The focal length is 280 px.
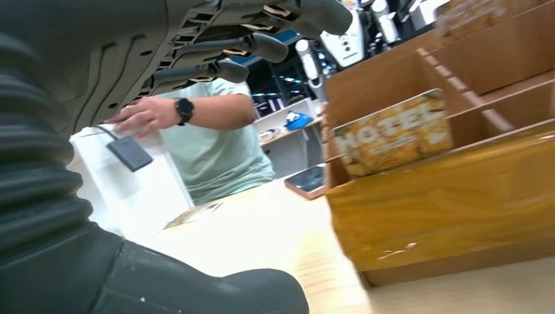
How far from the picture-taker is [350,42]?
217.2 centimetres

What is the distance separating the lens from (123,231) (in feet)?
1.721

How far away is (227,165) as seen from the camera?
38.32 inches
